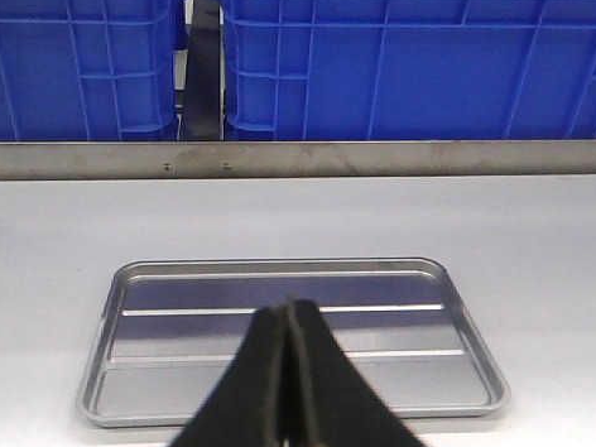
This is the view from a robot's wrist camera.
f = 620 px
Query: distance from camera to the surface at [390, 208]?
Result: 554 millimetres
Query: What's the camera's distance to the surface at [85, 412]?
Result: 334 millimetres
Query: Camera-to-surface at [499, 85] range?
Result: 581 millimetres
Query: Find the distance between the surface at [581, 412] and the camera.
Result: 365 millimetres
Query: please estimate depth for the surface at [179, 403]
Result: 349 millimetres
